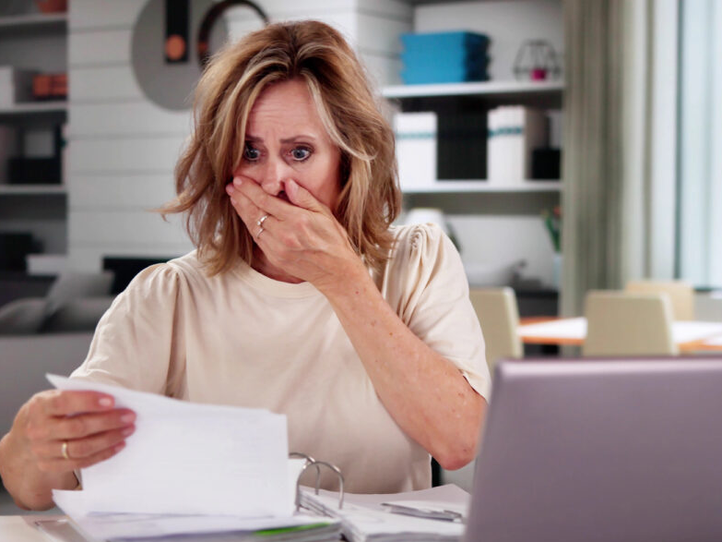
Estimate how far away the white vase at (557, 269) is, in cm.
586.3
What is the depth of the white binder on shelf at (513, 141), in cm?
551.6
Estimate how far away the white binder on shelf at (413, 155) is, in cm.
570.3
